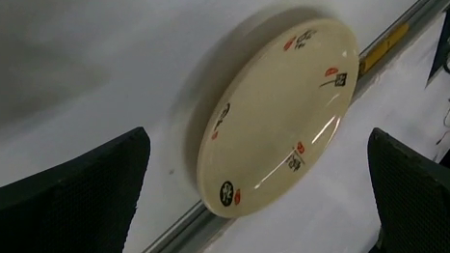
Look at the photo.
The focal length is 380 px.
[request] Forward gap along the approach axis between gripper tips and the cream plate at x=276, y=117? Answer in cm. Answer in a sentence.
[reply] The along-axis distance from the fingertips to the cream plate at x=276, y=117 works out to 8cm.
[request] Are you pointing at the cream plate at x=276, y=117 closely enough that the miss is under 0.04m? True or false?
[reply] False.
